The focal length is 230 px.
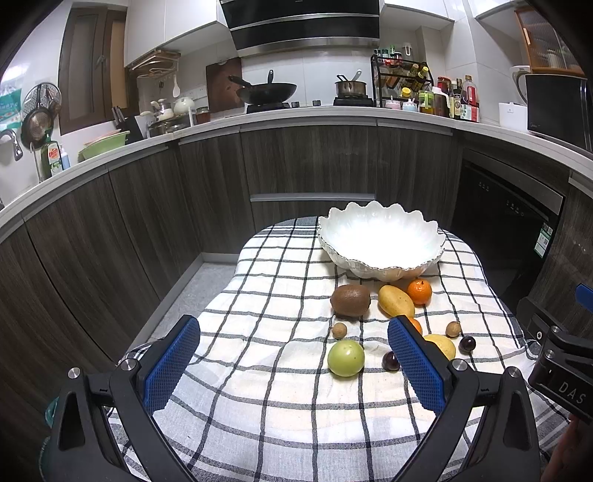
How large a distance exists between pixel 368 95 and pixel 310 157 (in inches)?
29.57

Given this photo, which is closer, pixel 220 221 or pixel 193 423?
pixel 193 423

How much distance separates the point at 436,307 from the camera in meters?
0.345

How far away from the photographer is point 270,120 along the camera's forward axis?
856mm

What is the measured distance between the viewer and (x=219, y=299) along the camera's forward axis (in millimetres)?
413

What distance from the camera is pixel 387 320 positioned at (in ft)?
1.111

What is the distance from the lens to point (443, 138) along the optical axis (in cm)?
74.5

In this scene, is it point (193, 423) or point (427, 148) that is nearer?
point (193, 423)

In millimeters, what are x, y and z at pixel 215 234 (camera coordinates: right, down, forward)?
(-443, -102, 1236)

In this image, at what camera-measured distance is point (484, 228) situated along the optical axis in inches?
24.91

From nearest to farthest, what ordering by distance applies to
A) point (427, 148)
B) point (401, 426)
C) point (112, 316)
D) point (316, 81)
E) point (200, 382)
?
point (401, 426), point (200, 382), point (112, 316), point (427, 148), point (316, 81)

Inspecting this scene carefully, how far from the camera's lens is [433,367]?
0.210 feet

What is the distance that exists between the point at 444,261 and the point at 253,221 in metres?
0.915

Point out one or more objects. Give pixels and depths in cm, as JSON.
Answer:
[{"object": "kiwi", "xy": [350, 300], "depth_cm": 33.3}, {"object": "empty white scalloped bowl", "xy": [382, 237], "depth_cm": 54.4}, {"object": "mango", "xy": [396, 300], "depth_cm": 33.3}, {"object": "green apple", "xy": [345, 358], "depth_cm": 24.9}, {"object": "checked cloth", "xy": [282, 400], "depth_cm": 24.1}]

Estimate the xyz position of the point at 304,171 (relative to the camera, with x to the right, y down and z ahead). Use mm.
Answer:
(44, -361, 966)

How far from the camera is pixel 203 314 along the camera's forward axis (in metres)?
0.380

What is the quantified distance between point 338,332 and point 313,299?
95mm

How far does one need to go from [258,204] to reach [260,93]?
22.94 inches
